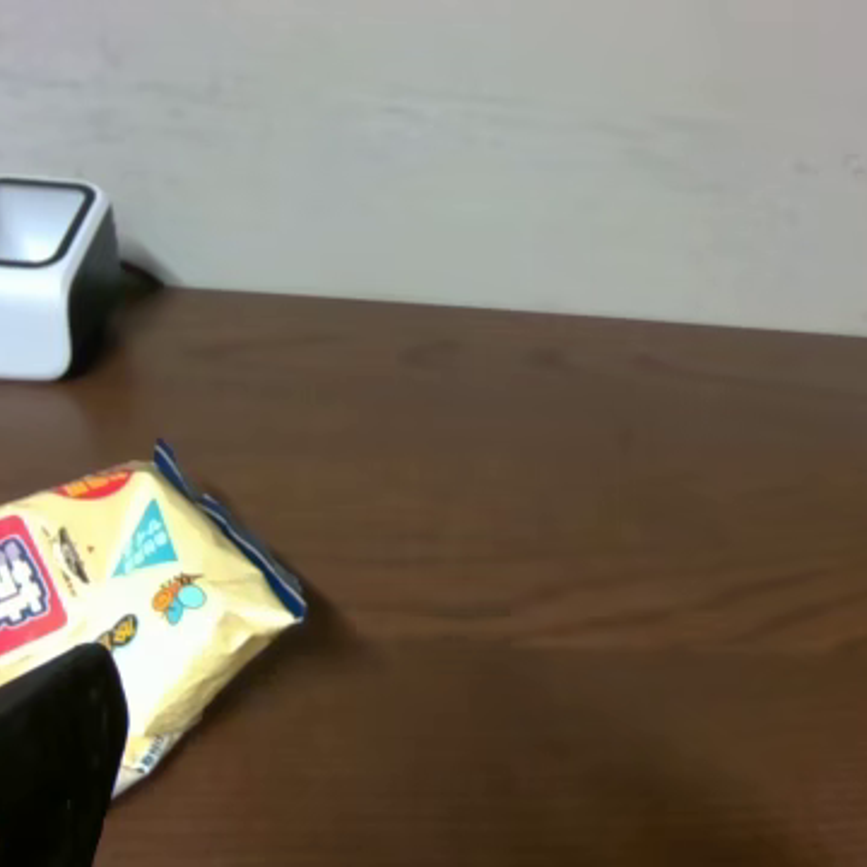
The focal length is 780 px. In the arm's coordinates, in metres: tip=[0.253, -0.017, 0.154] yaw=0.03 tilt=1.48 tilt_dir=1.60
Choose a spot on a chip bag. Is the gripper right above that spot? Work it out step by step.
Chip bag: at (111, 562)
Where the gripper would land: below the picture
Gap right in the picture ≈ -0.130 m
Gap up in the picture ≈ 0.146 m
Picture right, in the arm's axes = (cos(yaw), sin(yaw)) = (cos(0.03), sin(0.03)) = (1.000, 0.030)
Picture up, in the arm's axes = (-sin(yaw), cos(yaw)) = (-0.030, 1.000)
Move = gap right × picture right + gap up × picture up = -0.130 × (1.000, 0.030) + 0.146 × (-0.030, 1.000) = (-0.134, 0.142) m
Target = tip + move = (0.253, -0.017) + (-0.134, 0.142) = (0.119, 0.125) m
Distance to move = √((-0.134)² + 0.142²) = 0.195 m
Lined up (within 0.02 m)? 0.195 ≥ 0.02, so no
